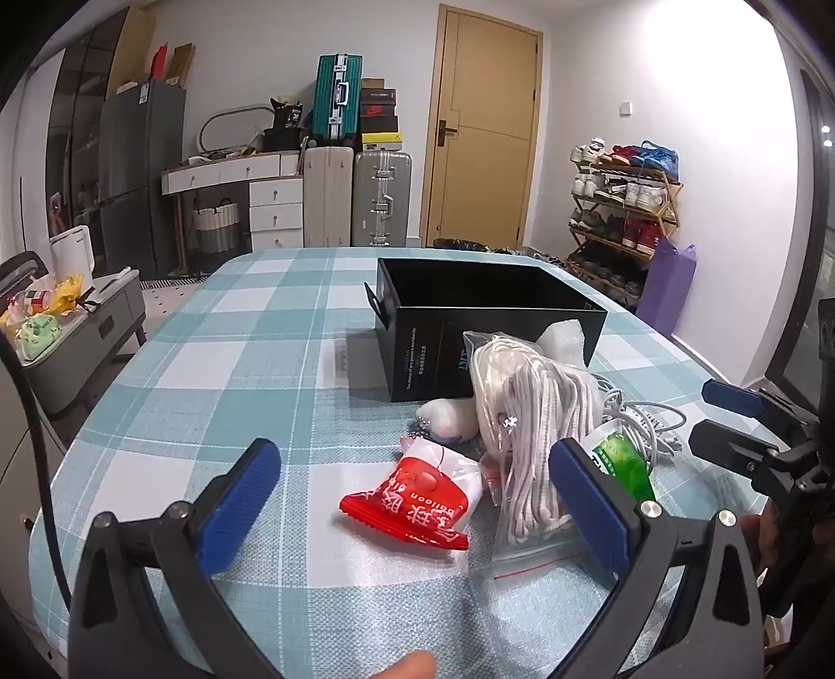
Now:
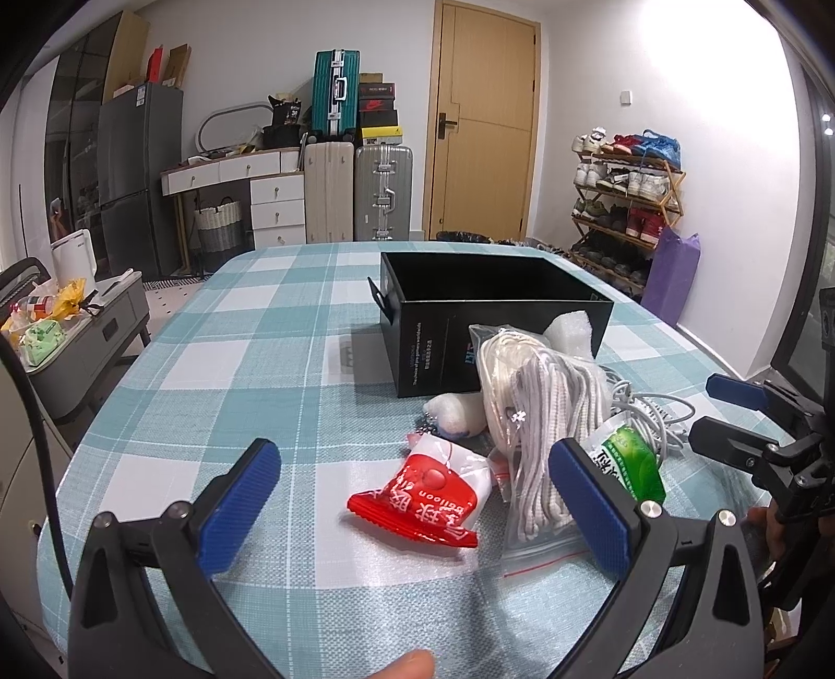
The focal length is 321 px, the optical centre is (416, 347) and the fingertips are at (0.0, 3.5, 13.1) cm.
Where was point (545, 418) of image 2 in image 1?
[536, 424]
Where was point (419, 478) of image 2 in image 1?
[411, 481]
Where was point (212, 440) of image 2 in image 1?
[207, 438]
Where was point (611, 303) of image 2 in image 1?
[605, 312]
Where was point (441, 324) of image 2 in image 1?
[435, 330]
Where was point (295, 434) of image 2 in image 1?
[289, 435]
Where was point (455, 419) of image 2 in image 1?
[448, 424]
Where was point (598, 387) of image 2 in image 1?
[590, 395]
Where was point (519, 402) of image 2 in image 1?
[510, 408]
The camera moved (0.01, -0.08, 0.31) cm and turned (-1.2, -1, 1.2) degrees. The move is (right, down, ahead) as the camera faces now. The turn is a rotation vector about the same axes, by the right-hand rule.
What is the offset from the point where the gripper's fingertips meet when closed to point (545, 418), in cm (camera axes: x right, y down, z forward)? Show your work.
Same point in image 1: (536, 424)
Lens distortion: small
Without the rotation = (536, 424) rotated by (1.2, 1, -1.2) degrees = (543, 415)
Disparity in y = 415 - 418 = -3 px, too small to triangulate
Estimated depth ≈ 13.8 cm
Right of the camera ≈ 6.0 cm
Down from the camera ≈ 3.3 cm
From the fingertips = (right, down, depth) - fingertips = (6.0, 3.3, 13.8) - (0.0, 3.5, 13.1) = (6.0, -0.2, 0.7) cm
Is that point where the fingertips would close? no
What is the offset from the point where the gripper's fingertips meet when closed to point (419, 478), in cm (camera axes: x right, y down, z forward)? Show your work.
Same point in image 1: (411, 481)
Lens distortion: small
Without the rotation = (411, 481) rotated by (1.2, 1, -1.2) degrees = (419, 473)
Disparity in y = 473 - 478 = -5 px, too small to triangulate
Estimated depth ≈ 14.0 cm
Right of the camera ≈ 0.2 cm
Down from the camera ≈ 6.1 cm
From the fingertips = (right, down, depth) - fingertips = (0.2, 6.1, 14.0) - (0.0, 3.5, 13.1) = (0.2, 2.6, 0.9) cm
Is that point where the fingertips would close? no
